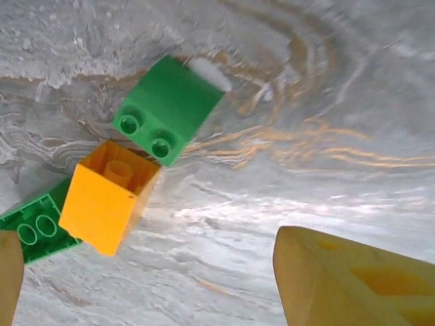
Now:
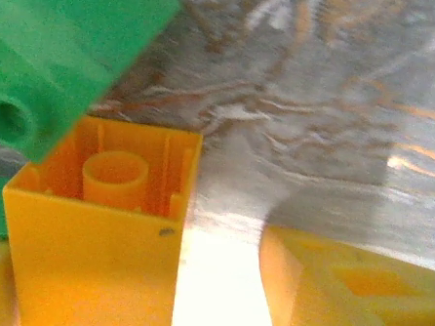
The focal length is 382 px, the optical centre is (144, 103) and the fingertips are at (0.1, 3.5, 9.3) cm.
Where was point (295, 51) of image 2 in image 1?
[278, 109]
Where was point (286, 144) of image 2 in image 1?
[284, 155]
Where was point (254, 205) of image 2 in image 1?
[275, 190]
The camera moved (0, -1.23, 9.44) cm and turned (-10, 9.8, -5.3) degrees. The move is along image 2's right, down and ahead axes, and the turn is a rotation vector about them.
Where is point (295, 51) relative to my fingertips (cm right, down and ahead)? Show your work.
In image 1: (278, 109)
Lens distortion: small
Without the rotation = (278, 109) rotated by (10, -9.8, 5.3) degrees = (211, 52)
Disparity in x = 211 - 295 = -84 px
Pixels from centre = 211 - 144 = 67 px
Depth = (focal length × move right - pixels from centre × move ahead) / disparity = (382 × 0 - 67 × 9.44) / (-84) = (0 - 632.48) / (-84) = -632.48 / (-84) = 7.5 cm
Right of the camera = (x - centre x) × depth / focal length = (295 - 144) × 7.5 / 382 = 3.0 cm
Down from the camera = (y - centre y) × depth / focal length = (51 - 103) × 7.5 / 382 = -1.0 cm
Offset = (right, down, depth) - fingertips = (3.0, -1.0, 7.5) - (0.1, 3.5, 9.3) = (2.9, -4.5, -1.8) cm
Between the fingers? no
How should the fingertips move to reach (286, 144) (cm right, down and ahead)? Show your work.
In image 1: (284, 155)
Lens distortion: small
Without the rotation = (284, 155) rotated by (10, -9.8, 5.3) degrees = (210, 96)
Disparity in x = 210 - 286 = -76 px
Pixels from centre = 210 - 144 = 66 px
Depth = (focal length × move right - pixels from centre × move ahead) / disparity = (382 × 0 - 66 × 9.44) / (-76) = (0 - 623.04) / (-76) = -623.04 / (-76) = 8.2 cm
Right of the camera = (x - centre x) × depth / focal length = (286 - 144) × 8.2 / 382 = 3.0 cm
Down from the camera = (y - centre y) × depth / focal length = (144 - 103) × 8.2 / 382 = 0.9 cm
Offset = (right, down, depth) - fingertips = (3.0, 0.9, 8.2) - (0.1, 3.5, 9.3) = (2.9, -2.6, -1.1) cm
Between the fingers? no
